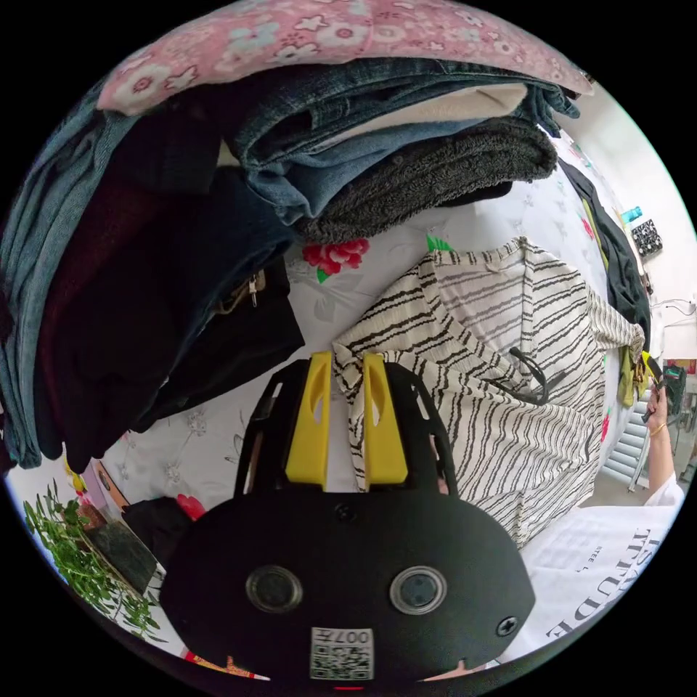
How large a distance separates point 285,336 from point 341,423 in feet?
0.34

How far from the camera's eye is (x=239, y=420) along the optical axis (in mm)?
200

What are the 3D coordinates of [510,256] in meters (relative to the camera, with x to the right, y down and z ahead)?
(0.228, -0.138, 0.219)

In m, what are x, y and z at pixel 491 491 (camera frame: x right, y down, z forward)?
(0.198, 0.192, 0.206)

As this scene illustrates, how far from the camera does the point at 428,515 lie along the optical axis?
0.04m

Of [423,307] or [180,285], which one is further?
[423,307]

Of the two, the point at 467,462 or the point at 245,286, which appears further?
the point at 467,462

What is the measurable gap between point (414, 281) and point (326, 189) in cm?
12.4

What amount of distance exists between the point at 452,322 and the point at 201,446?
33.0 centimetres

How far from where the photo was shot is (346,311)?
0.686ft

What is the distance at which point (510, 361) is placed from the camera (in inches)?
8.37

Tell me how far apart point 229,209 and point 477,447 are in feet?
1.00

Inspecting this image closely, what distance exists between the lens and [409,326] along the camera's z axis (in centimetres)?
20.5

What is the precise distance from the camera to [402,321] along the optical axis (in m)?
0.20

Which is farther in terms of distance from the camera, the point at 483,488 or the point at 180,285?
the point at 483,488

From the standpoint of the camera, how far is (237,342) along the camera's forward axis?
0.566ft

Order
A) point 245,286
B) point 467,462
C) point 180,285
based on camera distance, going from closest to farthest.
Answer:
point 180,285 → point 245,286 → point 467,462

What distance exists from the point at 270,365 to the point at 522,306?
32.8cm

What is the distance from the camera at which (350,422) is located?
0.20 meters

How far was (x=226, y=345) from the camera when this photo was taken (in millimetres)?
171

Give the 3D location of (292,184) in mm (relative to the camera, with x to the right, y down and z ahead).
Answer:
(-42, -123, 115)

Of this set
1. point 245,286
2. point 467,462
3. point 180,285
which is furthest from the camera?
point 467,462
